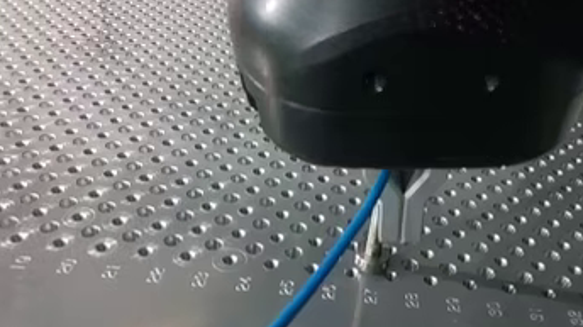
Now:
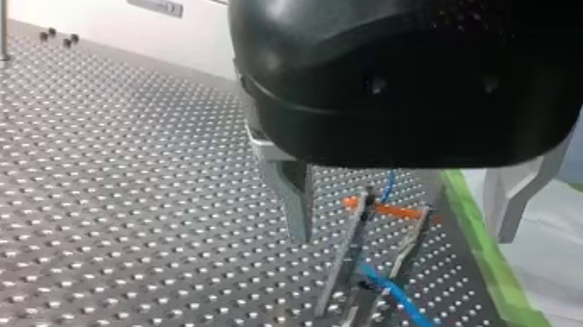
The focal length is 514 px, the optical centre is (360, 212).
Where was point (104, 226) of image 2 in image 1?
[187, 80]
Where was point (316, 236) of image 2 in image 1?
hidden
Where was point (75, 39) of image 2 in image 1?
out of view
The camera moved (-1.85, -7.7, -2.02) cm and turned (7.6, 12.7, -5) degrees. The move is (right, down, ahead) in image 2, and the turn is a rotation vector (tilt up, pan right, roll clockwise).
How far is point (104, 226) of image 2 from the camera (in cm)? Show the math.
In image 1: (187, 80)
Lens distortion: small
Without the rotation = (187, 80) rotated by (-7.6, -12.7, 5) degrees = (66, 120)
Disparity in y = 120 - 226 = -106 px
Pixels from centre = 120 - 212 = -92 px
Depth = (focal length × move down - pixels from centre × move ahead) / disparity = (514 × (-7.7) - (-92) × (-2.02)) / (-106) = (-3957.8 - 185.84) / (-106) = -4143.64 / (-106) = 39.1 cm
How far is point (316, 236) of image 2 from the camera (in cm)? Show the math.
In image 1: hidden, so can't triangulate
Depth ≈ 47.8 cm
